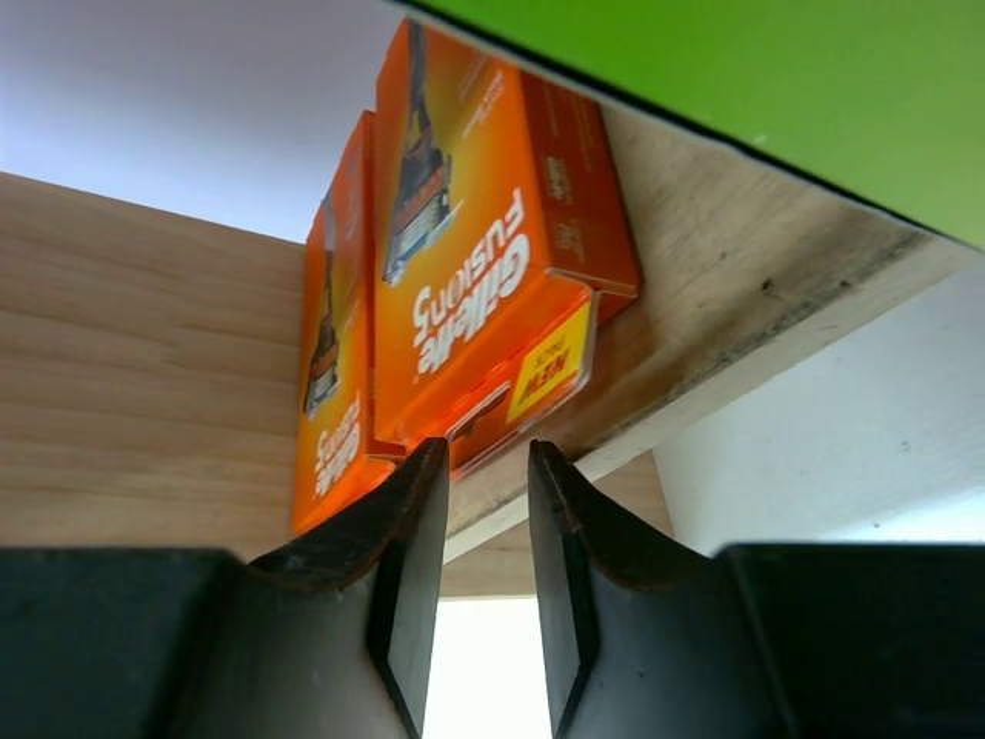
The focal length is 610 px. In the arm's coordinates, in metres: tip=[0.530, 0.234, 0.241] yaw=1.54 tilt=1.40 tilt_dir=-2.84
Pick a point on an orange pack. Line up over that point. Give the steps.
Orange pack: pixel (504, 253)
Spot straight below the gripper: (480, 444)
Error right in the image ≈ 0.024 m
Error up in the image ≈ 0.040 m
Image right, in the arm's axes = (cos(yaw), sin(yaw)) = (cos(1.54), sin(1.54)) = (0.031, 1.000)
Image up, in the arm's axes = (-sin(yaw), cos(yaw)) = (-1.000, 0.031)
Move = error right · image right + error up · image up = 0.024 · (0.031, 1.000) + 0.040 · (-1.000, 0.031) = (-0.039, 0.025) m
New position = tip + move = (0.530, 0.234) + (-0.039, 0.025) = (0.491, 0.259) m
Length of the move = √((-0.039)² + 0.025²) = 0.046 m
Lined up before moving (within 0.02 m)? 0.046 ≥ 0.02, so no
